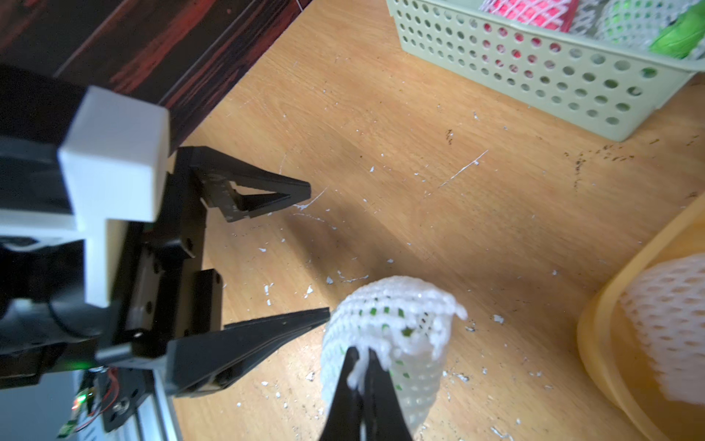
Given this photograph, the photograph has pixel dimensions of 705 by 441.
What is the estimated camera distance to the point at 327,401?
0.102 metres

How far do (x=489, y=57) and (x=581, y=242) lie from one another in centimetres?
18.3

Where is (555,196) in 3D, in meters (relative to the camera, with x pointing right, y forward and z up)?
(0.178, 0.220, 0.018)

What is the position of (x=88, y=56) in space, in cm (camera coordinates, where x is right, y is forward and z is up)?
(-44.0, 40.3, 24.7)

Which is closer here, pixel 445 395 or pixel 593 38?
pixel 445 395

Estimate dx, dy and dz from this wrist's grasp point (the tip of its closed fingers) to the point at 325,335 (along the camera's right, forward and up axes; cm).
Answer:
(-1.7, 3.2, -0.6)

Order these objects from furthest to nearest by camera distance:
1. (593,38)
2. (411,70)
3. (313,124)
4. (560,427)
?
(313,124), (411,70), (593,38), (560,427)

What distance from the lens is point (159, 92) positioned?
485mm

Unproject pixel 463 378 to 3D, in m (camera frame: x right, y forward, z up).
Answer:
(0.087, 0.200, -0.121)

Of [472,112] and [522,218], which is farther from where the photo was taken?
[472,112]

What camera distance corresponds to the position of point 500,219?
9.06 inches

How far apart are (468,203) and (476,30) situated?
0.508ft

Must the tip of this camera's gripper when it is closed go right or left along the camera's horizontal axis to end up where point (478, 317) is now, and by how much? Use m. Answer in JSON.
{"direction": "right", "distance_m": 0.104}

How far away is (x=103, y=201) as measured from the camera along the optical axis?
0.086m

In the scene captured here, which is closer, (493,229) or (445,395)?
(445,395)

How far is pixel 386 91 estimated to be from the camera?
334mm

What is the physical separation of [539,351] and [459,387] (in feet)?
0.218

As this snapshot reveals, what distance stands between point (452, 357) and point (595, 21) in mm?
309

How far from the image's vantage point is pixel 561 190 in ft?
0.722

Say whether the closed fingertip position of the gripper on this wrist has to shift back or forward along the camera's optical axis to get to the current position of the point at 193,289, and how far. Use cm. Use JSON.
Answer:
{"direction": "forward", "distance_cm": 5.7}

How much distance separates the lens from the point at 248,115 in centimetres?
43.2

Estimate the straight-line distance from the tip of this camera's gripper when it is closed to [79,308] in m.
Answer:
0.136

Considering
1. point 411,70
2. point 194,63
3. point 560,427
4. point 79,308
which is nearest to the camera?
point 79,308

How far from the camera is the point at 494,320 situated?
20.6 centimetres

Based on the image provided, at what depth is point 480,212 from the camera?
23.9 centimetres

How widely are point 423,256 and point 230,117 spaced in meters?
0.415

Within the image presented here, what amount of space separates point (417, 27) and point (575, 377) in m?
0.346
